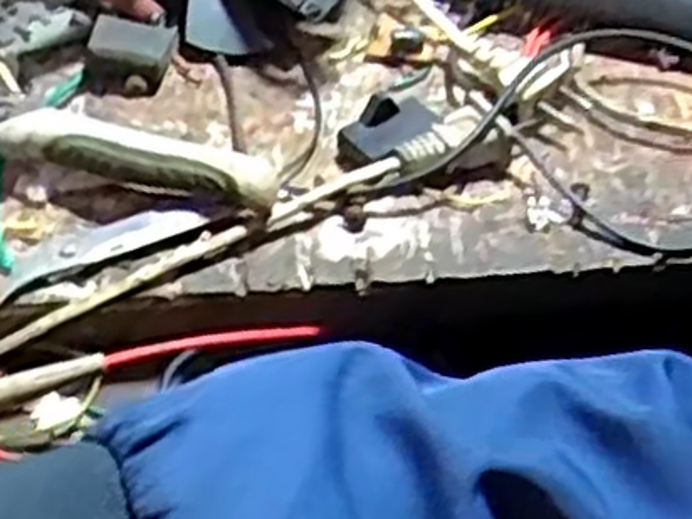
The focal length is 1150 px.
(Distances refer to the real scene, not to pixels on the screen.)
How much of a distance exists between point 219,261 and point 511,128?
0.370 ft

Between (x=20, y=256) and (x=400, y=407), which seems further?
(x=20, y=256)

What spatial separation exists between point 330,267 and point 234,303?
3.4 centimetres

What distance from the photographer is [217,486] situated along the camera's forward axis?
0.857 feet

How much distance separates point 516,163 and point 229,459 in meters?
0.189

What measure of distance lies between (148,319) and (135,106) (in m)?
0.096

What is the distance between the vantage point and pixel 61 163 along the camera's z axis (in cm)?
40.1

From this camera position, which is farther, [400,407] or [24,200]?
[24,200]

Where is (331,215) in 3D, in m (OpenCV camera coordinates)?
(-0.005, -0.015, 0.397)

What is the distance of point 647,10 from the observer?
1.470ft

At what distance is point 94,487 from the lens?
0.263m

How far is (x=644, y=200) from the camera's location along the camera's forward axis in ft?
1.333

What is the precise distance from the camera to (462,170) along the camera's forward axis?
410mm

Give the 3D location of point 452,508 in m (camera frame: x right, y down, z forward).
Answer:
(0.027, 0.062, 0.284)

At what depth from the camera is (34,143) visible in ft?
1.304

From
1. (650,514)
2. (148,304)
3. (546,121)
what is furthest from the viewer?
(546,121)

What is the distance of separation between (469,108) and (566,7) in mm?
78

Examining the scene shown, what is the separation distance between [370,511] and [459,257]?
0.129 metres

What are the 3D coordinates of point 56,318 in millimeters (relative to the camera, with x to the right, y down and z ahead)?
(-93, 19, 371)

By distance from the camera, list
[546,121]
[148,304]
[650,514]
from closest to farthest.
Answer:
1. [650,514]
2. [148,304]
3. [546,121]

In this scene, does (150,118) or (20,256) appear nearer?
(20,256)

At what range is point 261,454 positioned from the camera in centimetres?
27.6

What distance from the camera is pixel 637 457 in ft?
0.972
